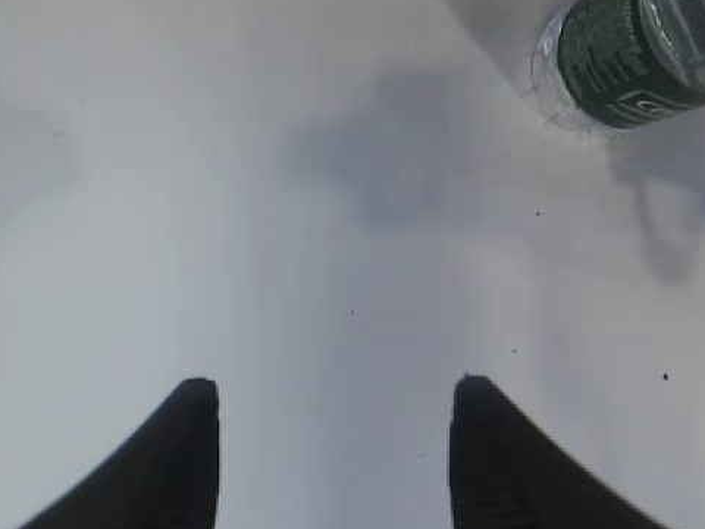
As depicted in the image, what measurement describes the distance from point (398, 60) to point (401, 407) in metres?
0.149

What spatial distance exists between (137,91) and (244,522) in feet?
0.589

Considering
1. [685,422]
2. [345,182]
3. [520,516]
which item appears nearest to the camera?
[520,516]

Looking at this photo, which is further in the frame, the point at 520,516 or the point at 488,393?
the point at 488,393

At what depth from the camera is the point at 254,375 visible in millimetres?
297

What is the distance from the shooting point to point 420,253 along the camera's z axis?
1.027ft

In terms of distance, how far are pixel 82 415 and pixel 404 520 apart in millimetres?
139

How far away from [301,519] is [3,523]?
0.376 ft

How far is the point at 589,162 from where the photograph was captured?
330 millimetres

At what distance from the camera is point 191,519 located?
0.328ft

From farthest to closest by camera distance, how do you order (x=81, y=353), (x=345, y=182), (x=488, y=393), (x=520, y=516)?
(x=345, y=182) > (x=81, y=353) > (x=488, y=393) > (x=520, y=516)

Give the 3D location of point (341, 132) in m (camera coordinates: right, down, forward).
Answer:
(-0.005, -0.056, 0.307)

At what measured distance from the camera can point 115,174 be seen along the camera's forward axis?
0.940 feet

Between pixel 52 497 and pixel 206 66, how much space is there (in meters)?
0.181

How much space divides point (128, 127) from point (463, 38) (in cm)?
14.9

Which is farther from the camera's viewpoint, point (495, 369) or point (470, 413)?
point (495, 369)

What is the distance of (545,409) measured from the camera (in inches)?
12.76

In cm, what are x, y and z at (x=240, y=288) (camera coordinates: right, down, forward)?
(-4.6, 1.0, 29.6)

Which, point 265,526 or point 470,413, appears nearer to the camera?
point 470,413

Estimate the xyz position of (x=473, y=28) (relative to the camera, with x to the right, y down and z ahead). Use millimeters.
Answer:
(54, -104, 320)

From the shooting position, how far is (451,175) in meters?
0.317

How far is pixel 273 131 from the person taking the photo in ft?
0.986

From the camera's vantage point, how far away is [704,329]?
1.120 ft
